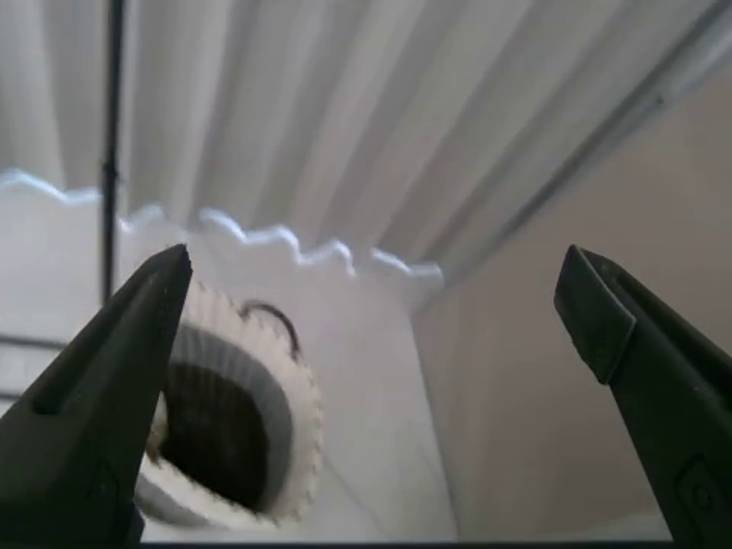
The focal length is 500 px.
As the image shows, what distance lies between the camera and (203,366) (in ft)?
3.73

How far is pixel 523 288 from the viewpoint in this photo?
52.82 inches

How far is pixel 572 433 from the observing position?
112.5 cm

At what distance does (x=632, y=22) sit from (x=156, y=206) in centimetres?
137.8

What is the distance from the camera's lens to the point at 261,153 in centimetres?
135.3

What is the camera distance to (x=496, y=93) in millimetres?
1303

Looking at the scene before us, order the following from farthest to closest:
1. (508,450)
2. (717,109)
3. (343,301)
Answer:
(343,301), (508,450), (717,109)

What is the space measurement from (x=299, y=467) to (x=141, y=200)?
38.22 inches

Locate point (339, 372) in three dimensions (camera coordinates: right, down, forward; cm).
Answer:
(-8.7, 29.4, 147.8)

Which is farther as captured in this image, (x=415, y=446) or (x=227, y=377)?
(x=415, y=446)

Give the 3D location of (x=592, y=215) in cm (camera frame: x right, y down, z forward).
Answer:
(53.9, -14.2, 121.1)

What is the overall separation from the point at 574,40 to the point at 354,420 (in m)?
1.14

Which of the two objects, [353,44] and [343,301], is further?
[343,301]

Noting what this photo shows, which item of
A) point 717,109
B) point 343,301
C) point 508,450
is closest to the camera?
point 717,109

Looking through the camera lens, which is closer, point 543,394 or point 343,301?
point 543,394

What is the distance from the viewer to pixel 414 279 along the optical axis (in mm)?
1799

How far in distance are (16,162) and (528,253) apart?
4.811 ft

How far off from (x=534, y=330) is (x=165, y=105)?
110.0cm

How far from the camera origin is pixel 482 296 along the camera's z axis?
1.47 meters

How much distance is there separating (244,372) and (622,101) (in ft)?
3.95

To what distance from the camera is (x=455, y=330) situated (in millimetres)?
1529

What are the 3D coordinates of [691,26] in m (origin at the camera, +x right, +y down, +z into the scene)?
(0.775, -0.592, 1.208)

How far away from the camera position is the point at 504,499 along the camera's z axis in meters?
1.25
